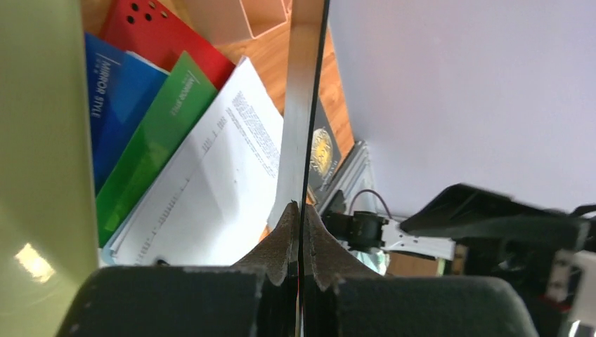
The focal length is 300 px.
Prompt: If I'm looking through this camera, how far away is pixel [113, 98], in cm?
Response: 29cm.

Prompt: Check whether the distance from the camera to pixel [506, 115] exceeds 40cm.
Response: Yes.

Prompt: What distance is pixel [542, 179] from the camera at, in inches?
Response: Looks like 29in.

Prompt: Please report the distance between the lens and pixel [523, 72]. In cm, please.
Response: I'd say 63cm.

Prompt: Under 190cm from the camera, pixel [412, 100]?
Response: Yes.

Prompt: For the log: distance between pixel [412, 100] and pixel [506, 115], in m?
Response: Somewhere around 0.22m.

